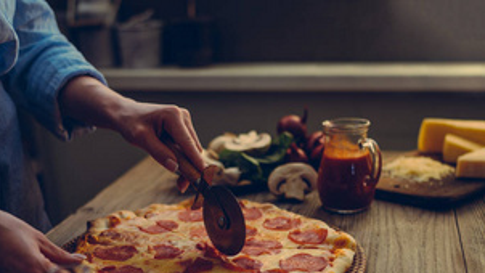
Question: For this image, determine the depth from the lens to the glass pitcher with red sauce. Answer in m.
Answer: About 1.29 metres

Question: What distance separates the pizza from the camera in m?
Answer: About 1.13 metres

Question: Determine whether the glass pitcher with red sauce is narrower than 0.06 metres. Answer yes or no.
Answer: No

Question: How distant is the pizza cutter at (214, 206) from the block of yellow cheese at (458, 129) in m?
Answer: About 0.54 metres

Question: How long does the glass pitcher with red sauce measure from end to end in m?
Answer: About 0.12 metres

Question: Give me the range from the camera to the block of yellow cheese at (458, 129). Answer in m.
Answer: About 1.53 metres

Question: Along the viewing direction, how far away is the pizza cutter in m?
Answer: About 1.17 metres

